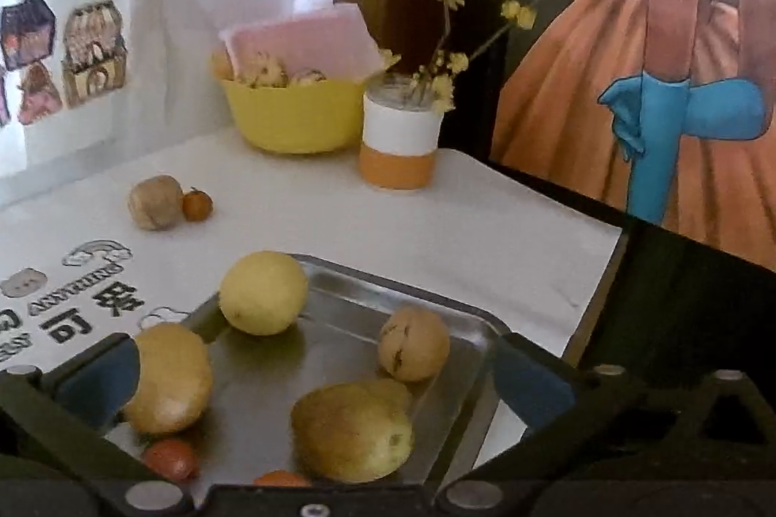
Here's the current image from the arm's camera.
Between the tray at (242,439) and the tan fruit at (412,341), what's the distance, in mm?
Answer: It comes to 114mm.
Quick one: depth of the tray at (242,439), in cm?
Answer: Depth: 28.2cm.
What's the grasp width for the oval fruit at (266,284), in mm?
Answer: Just about 55mm.
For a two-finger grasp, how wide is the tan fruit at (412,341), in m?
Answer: I'd say 0.043m.
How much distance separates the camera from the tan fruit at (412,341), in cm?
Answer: About 31.4cm.
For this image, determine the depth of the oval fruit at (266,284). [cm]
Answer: It's roughly 34.1cm from the lens.
